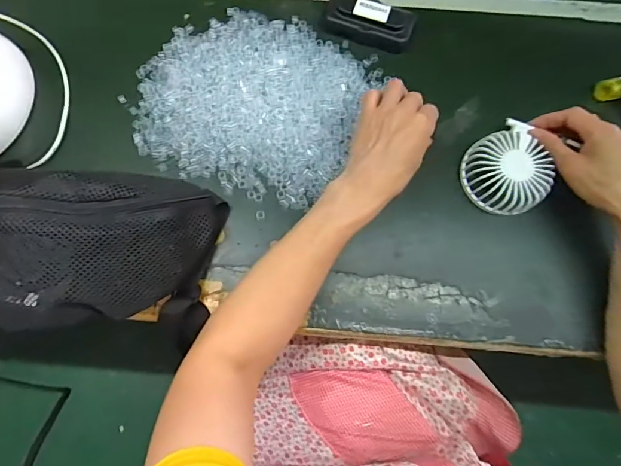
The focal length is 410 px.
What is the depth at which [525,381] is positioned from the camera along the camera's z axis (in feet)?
3.542

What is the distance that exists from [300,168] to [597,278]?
336 mm

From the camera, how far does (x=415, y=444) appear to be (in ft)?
1.455

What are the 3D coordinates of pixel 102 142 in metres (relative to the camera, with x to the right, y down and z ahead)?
(-0.234, -0.102, 0.444)

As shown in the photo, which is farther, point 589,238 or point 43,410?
point 43,410

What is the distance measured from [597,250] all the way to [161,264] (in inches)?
17.63

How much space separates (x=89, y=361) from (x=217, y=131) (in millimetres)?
927

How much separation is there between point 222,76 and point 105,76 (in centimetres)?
14.1

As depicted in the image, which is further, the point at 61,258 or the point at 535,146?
the point at 535,146

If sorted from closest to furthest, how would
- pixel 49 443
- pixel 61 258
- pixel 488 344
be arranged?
pixel 61 258 → pixel 488 344 → pixel 49 443

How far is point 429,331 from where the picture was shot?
0.430 m

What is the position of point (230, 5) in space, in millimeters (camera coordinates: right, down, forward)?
(-99, -282, 493)

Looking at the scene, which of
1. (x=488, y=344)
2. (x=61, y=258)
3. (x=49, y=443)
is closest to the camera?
(x=61, y=258)

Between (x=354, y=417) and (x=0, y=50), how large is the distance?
1.822 feet

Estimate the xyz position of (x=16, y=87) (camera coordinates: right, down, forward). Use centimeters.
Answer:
(-32.5, -16.1, 42.7)

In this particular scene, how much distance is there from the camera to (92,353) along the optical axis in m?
1.094

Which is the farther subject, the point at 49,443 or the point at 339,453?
the point at 49,443

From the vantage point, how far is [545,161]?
449 mm

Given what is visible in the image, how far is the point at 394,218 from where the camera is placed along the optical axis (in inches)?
17.53

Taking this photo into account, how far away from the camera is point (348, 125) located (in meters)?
0.460

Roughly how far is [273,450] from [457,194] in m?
0.350

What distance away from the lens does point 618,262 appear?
0.446 meters

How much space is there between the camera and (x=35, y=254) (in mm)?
355
